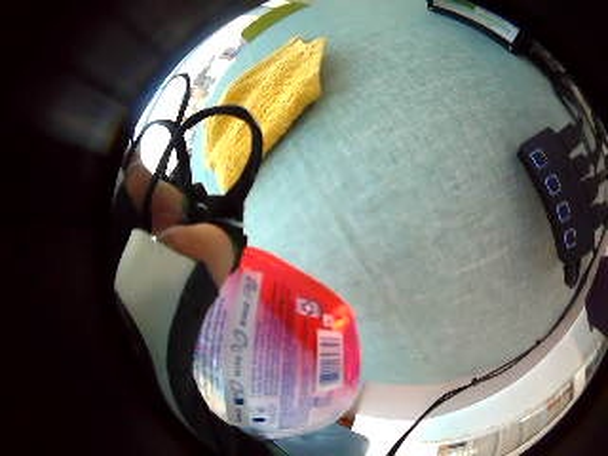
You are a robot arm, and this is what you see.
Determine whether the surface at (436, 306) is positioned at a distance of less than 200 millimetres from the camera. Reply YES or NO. YES
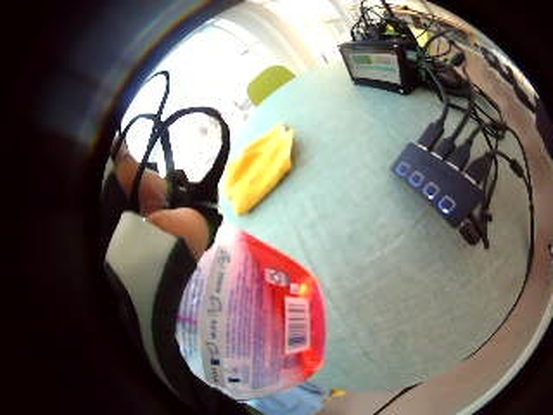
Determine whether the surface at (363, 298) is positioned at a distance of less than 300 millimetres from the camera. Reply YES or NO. YES
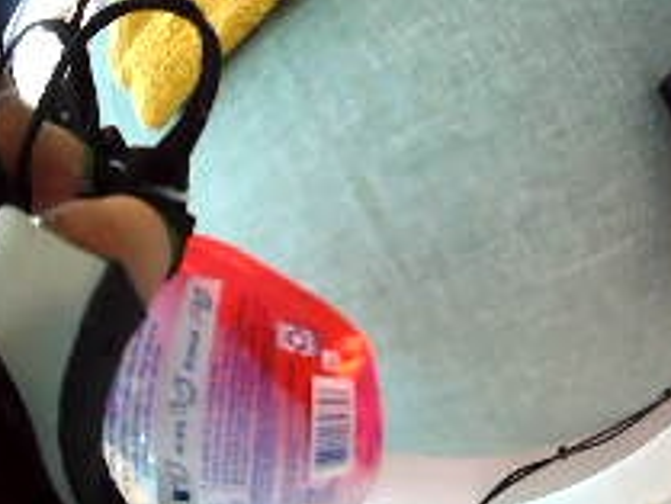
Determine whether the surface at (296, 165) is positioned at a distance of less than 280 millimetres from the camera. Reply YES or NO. YES
